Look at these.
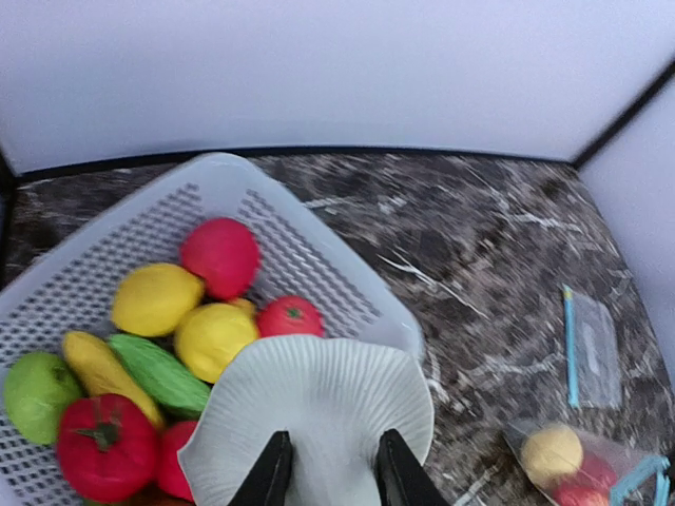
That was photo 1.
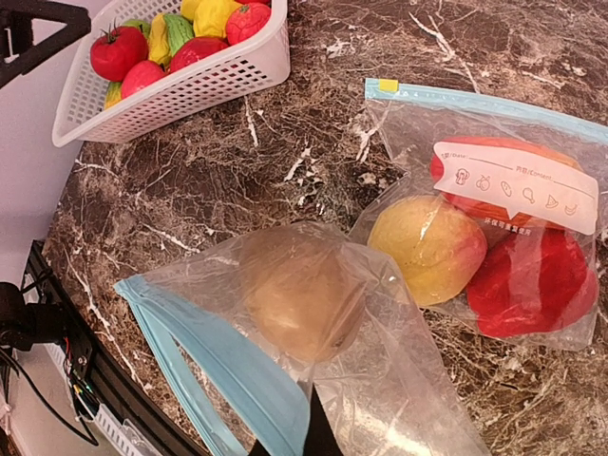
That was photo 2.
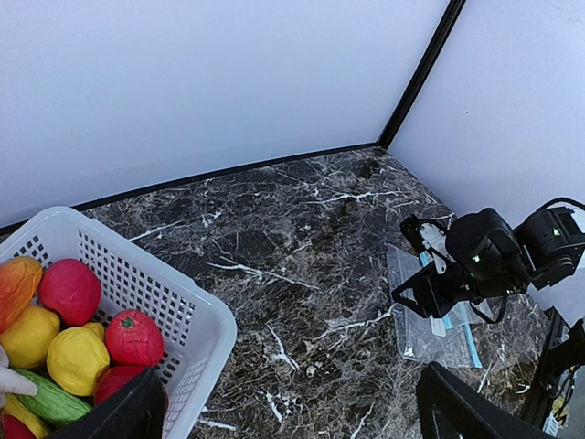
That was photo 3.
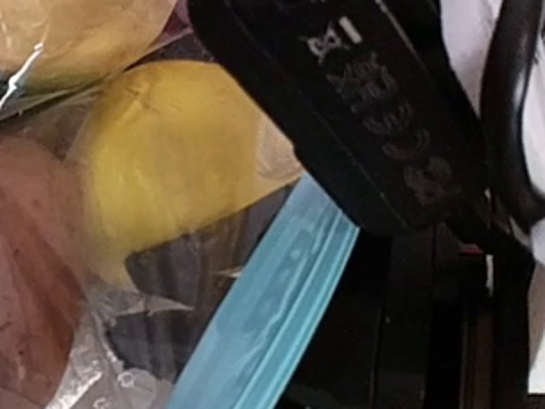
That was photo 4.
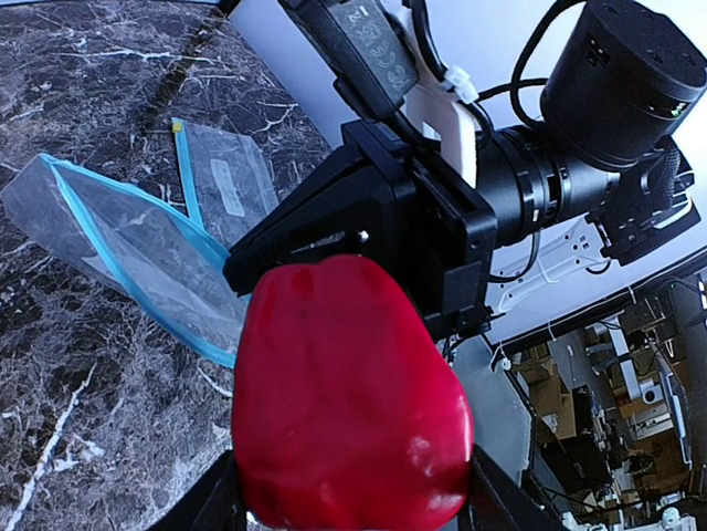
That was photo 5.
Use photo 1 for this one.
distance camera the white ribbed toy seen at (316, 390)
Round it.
0.10 m.

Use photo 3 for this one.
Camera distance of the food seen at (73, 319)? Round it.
Estimated at 0.27 m.

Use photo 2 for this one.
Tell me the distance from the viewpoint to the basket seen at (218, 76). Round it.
I'd say 0.28 m.

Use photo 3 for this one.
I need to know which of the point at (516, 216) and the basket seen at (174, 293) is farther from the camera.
The point at (516, 216) is the farther one.

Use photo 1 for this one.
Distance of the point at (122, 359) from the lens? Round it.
It's 0.25 m away.

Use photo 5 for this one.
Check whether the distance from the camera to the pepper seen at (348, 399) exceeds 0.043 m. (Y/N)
Y

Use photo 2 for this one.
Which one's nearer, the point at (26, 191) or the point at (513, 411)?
Pretty sure it's the point at (513, 411).

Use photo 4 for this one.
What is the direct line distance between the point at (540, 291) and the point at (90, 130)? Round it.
approx 0.12 m

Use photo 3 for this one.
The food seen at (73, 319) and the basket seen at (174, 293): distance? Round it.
They're about 0.12 m apart.

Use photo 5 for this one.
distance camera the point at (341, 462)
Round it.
The depth is 0.08 m.

